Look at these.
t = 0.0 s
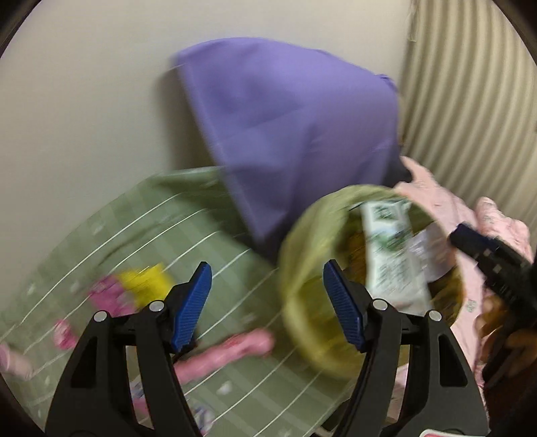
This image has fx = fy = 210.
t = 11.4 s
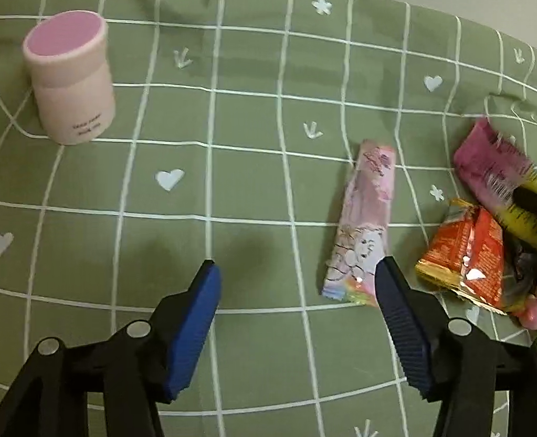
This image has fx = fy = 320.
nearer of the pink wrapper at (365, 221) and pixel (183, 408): pixel (183, 408)
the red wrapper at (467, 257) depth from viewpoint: 0.177 m
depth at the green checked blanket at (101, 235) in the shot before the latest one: 0.218 m
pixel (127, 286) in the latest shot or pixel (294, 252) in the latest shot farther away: pixel (294, 252) in the latest shot
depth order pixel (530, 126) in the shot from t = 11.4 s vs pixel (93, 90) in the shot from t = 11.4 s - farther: pixel (530, 126) in the shot from t = 11.4 s
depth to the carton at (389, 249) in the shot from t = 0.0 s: 0.174 m
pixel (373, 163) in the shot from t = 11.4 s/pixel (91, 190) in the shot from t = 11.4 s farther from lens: pixel (373, 163) in the shot from t = 11.4 s
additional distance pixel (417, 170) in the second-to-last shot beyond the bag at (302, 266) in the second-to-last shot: 0.835 m
